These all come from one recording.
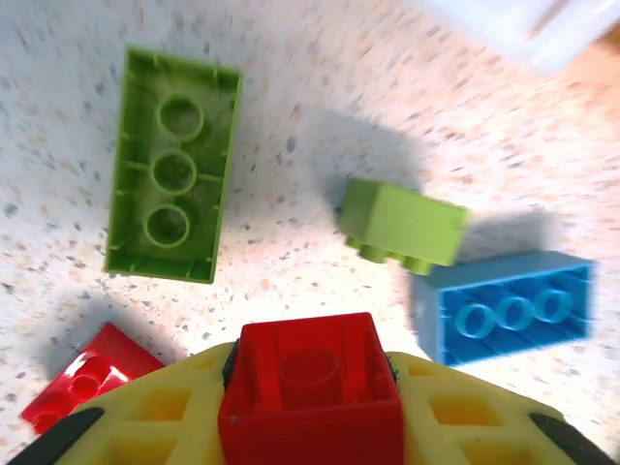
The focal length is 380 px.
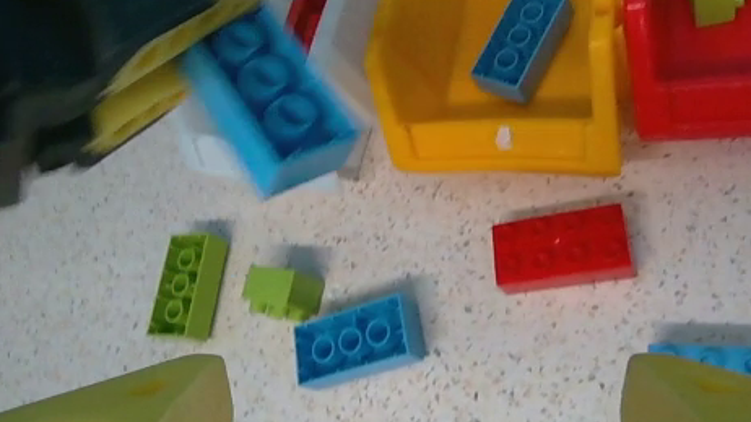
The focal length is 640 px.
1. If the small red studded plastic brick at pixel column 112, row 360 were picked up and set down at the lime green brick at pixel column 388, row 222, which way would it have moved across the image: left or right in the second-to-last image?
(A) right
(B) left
A
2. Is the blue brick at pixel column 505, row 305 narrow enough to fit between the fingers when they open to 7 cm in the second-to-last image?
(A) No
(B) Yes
B
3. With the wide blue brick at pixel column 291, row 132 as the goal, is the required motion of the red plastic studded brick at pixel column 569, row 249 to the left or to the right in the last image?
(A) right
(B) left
B
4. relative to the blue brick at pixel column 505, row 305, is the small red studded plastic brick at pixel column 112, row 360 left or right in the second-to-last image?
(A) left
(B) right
A
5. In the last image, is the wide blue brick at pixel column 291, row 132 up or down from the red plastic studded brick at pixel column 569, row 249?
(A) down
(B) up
B
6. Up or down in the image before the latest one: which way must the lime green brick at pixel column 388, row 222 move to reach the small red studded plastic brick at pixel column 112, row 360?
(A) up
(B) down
B
